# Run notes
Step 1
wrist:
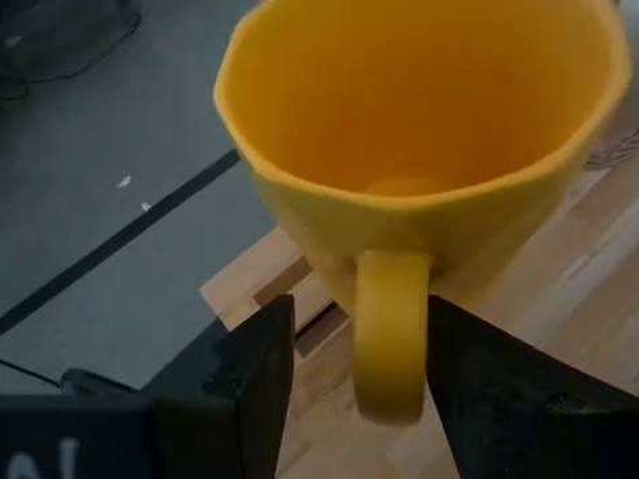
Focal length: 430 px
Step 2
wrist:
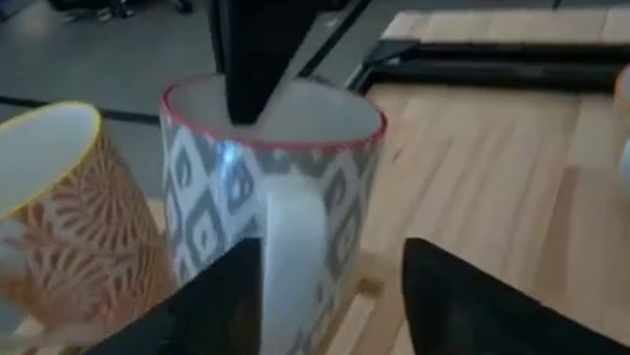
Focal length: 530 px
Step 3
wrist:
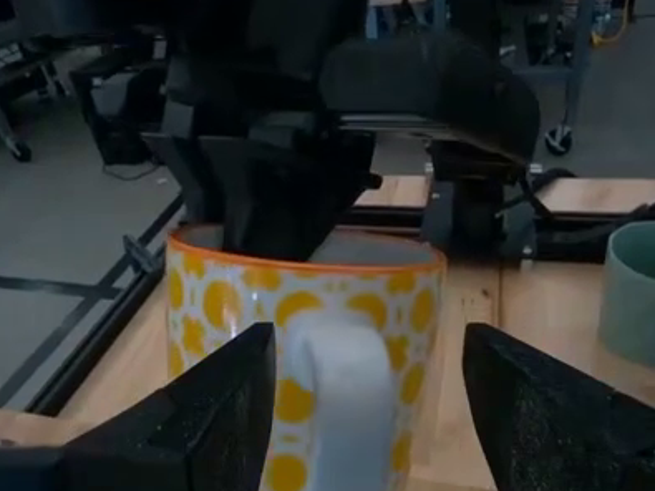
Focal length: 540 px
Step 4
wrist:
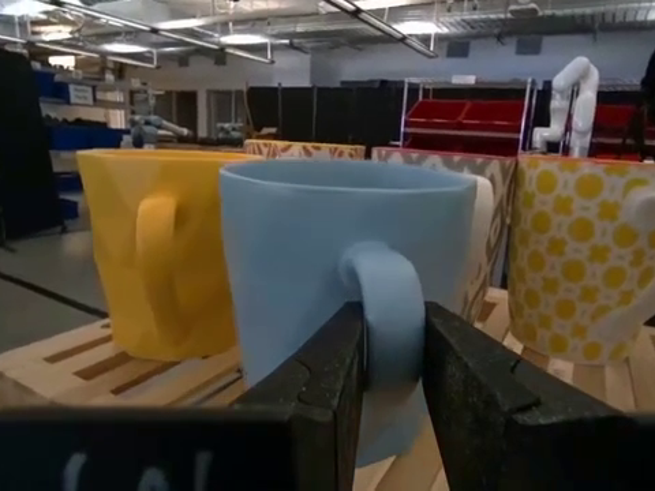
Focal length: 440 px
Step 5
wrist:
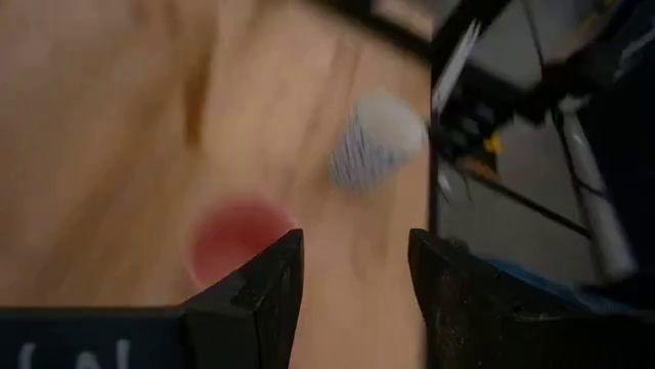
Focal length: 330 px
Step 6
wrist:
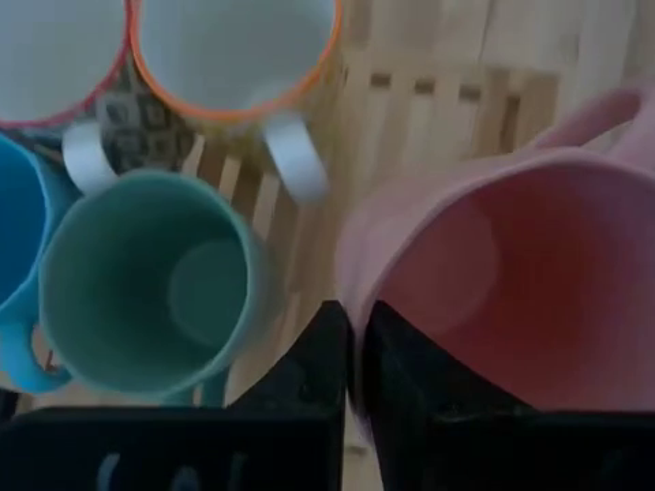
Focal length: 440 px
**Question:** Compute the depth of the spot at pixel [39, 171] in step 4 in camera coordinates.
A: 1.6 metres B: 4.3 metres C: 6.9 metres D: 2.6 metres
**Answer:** B

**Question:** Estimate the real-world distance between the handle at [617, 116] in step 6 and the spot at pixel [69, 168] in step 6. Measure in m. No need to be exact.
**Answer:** 0.2 metres.

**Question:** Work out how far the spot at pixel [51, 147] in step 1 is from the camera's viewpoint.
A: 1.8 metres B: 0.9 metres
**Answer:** A

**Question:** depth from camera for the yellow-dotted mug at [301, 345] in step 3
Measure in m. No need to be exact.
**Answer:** 0.1 metres.

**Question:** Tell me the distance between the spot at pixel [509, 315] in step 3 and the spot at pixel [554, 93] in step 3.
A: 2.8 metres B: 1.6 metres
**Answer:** A

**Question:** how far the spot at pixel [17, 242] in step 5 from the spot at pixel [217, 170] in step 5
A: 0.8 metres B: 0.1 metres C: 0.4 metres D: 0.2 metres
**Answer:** D

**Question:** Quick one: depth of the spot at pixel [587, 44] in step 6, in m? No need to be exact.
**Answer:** 0.4 metres.

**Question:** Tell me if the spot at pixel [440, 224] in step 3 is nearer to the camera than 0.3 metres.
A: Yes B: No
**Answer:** B

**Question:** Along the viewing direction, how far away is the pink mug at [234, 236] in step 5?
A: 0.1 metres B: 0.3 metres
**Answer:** B

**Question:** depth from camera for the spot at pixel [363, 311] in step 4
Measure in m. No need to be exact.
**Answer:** 0.1 metres.

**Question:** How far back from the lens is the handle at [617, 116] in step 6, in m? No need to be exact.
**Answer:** 0.1 metres.

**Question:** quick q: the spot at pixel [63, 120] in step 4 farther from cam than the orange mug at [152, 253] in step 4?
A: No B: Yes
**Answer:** B

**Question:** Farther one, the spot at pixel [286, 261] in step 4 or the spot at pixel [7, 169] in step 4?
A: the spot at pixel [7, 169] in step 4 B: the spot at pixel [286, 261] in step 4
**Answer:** A

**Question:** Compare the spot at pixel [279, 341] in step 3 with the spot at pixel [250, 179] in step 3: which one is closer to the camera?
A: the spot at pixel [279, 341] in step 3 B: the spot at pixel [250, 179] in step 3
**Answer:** A

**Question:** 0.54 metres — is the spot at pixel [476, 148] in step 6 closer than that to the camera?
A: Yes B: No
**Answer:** A

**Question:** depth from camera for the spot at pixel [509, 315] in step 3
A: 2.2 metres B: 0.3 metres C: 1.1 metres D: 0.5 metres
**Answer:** D

